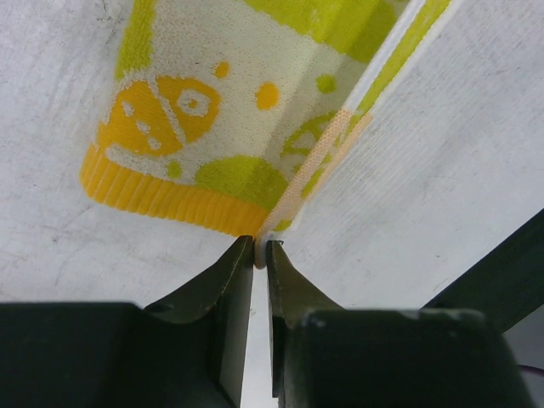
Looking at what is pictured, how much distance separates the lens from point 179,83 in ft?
0.44

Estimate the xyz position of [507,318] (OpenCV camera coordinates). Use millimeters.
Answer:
(239, 111, 331)

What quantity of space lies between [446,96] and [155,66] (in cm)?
14.1

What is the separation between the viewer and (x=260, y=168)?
0.527ft

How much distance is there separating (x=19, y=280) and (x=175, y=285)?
0.08 meters

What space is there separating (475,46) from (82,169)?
192mm

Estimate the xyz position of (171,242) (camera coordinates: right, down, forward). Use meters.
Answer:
(-0.054, 0.019, 0.183)

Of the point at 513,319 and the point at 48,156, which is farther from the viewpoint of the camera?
the point at 513,319

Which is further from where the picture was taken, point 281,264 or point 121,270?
point 121,270

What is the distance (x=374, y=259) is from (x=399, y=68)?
0.13m

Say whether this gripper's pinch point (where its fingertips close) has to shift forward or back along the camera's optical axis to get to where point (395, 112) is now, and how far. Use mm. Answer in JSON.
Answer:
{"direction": "forward", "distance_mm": 20}

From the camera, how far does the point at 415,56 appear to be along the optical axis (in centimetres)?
15.1

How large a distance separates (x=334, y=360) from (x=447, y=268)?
265mm

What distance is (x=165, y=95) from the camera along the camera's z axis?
5.31 inches

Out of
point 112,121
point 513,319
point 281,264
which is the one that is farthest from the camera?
point 513,319

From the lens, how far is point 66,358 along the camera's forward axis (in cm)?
3.0

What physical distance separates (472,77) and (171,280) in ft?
0.65

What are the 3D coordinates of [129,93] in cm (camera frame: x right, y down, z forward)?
(-5.6, -4.5, 13.2)

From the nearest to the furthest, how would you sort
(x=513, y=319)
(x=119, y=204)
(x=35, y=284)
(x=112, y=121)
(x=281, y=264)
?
(x=281, y=264) < (x=112, y=121) < (x=119, y=204) < (x=35, y=284) < (x=513, y=319)

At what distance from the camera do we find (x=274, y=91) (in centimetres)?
14.4

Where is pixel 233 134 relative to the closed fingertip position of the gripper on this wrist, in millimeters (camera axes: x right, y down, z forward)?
(-12, -50, 1)

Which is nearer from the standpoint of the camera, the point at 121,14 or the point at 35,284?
the point at 121,14

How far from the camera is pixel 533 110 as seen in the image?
0.618 ft

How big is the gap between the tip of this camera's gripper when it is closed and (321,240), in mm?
70

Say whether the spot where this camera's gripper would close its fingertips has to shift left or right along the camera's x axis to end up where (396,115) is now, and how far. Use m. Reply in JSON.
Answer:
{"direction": "right", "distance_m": 0.069}

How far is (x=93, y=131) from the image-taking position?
0.14m

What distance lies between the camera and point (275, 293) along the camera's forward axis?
0.09 m
